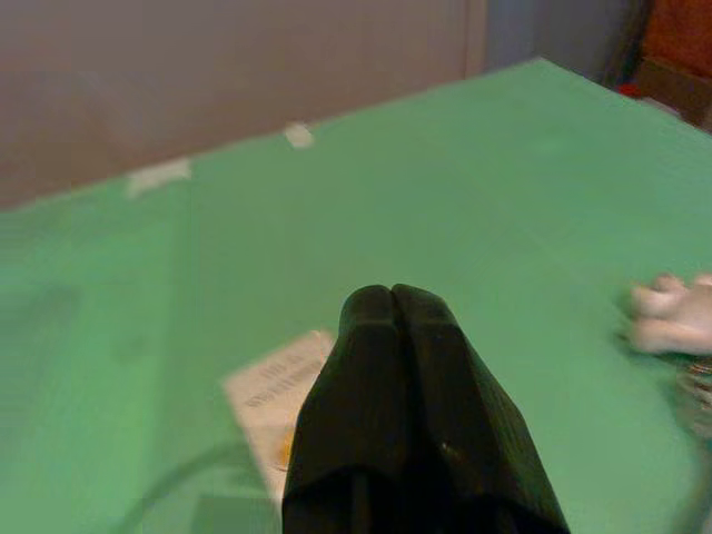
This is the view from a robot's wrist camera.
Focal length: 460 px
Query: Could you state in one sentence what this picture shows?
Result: The picture shows a dark gripper above a green surface, with a pale printed item beneath it and a pale, lumpy object to the right.
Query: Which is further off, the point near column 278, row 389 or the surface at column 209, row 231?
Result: surface at column 209, row 231
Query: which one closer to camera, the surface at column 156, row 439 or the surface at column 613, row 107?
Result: surface at column 156, row 439
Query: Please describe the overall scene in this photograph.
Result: A dark gripper extends over a green surface, partly covering a pale, flat rectangular item that bears printed text and a yellow-orange mark. A pale, lumpy object lies at the right edge, and two whitish pieces resembling tape are at the far edge of the surface. A plain, light-coloured vertical surface stands behind it, and the image is somewhat blurry.
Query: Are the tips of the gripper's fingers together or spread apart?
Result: Together
